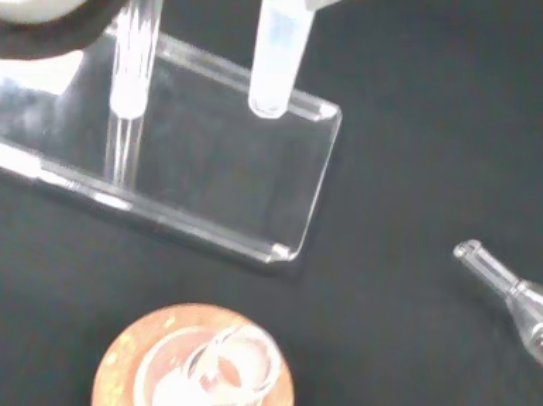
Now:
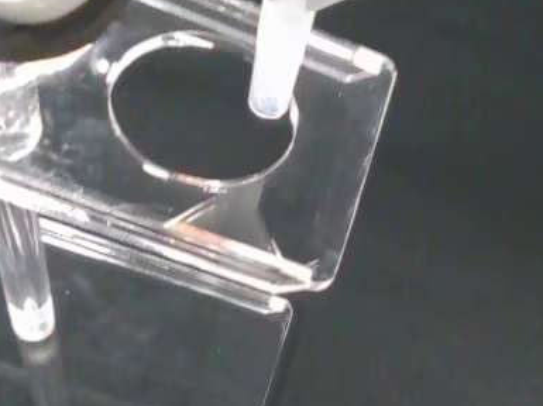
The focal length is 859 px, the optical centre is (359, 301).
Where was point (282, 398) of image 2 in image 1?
[332, 186]
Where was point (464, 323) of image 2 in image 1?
[481, 141]
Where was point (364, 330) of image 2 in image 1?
[398, 139]
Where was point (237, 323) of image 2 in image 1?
[292, 124]
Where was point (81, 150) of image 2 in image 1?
out of view
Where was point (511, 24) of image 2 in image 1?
out of view
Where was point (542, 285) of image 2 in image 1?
out of view
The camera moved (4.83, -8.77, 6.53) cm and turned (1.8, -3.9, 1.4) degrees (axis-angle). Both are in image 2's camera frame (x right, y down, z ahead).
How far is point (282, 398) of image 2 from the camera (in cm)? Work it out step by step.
Match in image 1: (332, 186)
Lens distortion: small
With the camera's turn undone = (332, 186) rotated by (-1.8, 3.9, -1.4) degrees = (388, 213)
Shift in y = 213 − 398 = -185 px
Pixels from centre = 213 − 301 = -88 px
Depth = (focal length × move down − pixels from centre × move ahead) / shift = (859 × (-8.77) − (-88) × 6.53) / (-185) = (-7533.43 − (-574.64)) / (-185) = -6958.79 / (-185) = 37.6 cm
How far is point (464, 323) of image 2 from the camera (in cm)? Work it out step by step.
Match in image 1: (481, 141)
Lens distortion: small
With the camera's turn undone = (481, 141) rotated by (-1.8, 3.9, -1.4) degrees = (537, 163)
Shift in y = 163 − 323 = -160 px
Pixels from centre = 163 − 301 = -138 px
Depth = (focal length × move down − pixels from centre × move ahead) / shift = (859 × (-8.77) − (-138) × 6.53) / (-160) = (-7533.43 − (-901.14)) / (-160) = -6632.29 / (-160) = 41.5 cm
